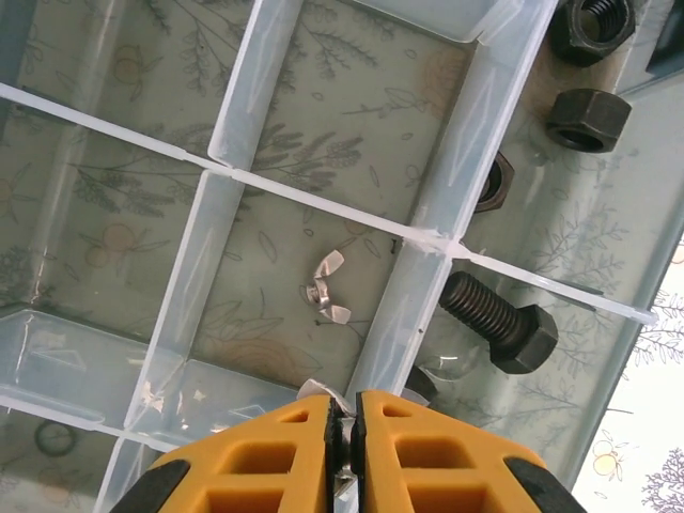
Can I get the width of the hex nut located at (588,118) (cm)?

2.3

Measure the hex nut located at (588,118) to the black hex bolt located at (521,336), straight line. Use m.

0.076

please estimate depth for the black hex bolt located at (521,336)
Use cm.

14.7

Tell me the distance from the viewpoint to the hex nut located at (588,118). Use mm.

136

